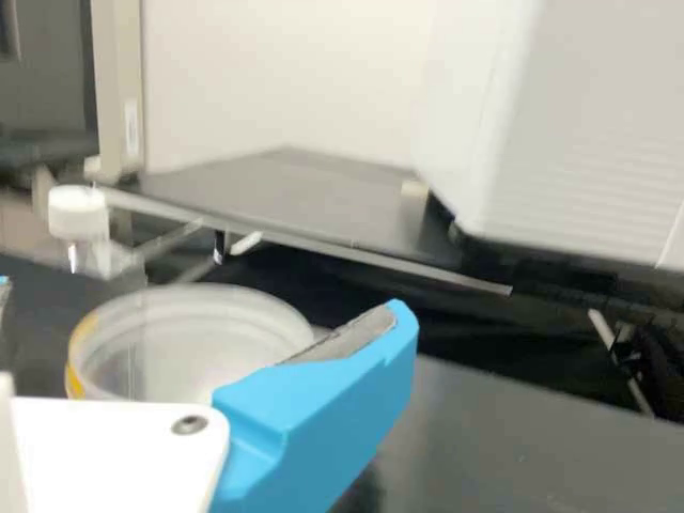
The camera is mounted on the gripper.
the point at x=292, y=55 depth from viewpoint (cm)	97.8
the point at x=673, y=67 depth from viewpoint (cm)	28.7
the point at x=404, y=252 depth from viewpoint (cm)	45.4
the point at x=285, y=126 depth from viewpoint (cm)	102.6
the point at x=500, y=280 depth from viewpoint (cm)	39.3
the point at x=337, y=144 depth from viewpoint (cm)	101.4
depth of the point at x=175, y=110 (cm)	107.1
